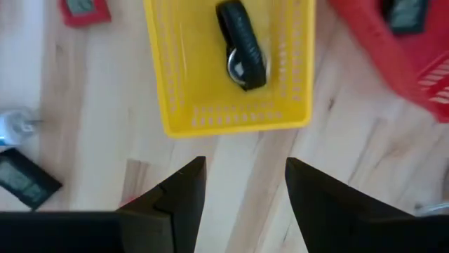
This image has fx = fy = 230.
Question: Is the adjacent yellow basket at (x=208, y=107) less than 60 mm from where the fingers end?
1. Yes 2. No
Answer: 2

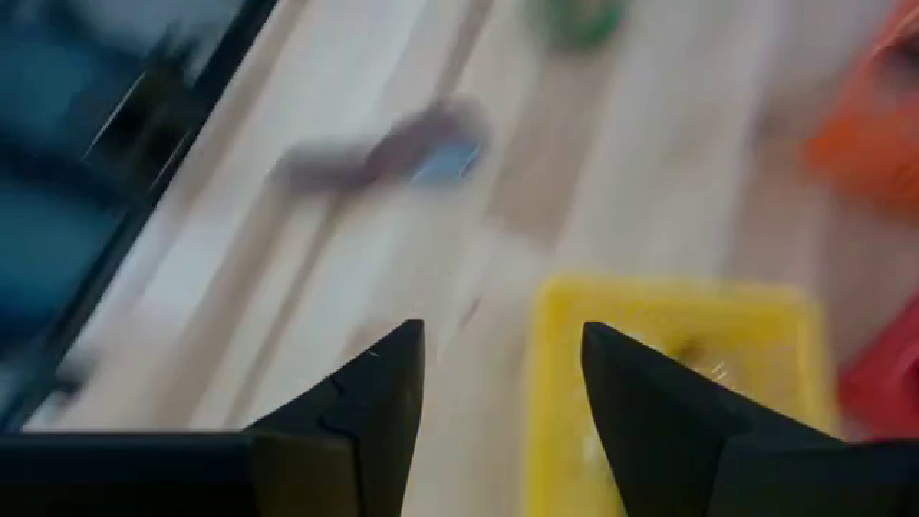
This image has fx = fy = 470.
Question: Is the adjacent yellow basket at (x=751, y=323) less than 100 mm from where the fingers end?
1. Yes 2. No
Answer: 2

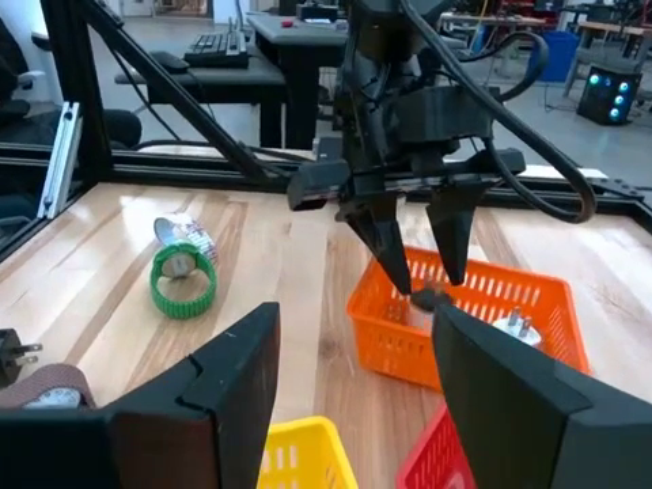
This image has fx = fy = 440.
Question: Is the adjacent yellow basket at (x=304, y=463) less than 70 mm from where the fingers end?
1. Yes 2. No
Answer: 2

